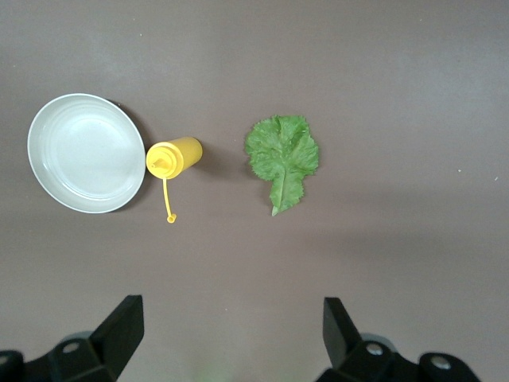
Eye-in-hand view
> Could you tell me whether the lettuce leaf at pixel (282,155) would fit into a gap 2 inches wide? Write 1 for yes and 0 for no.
0
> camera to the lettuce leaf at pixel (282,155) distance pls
Its depth is about 19.9 inches.
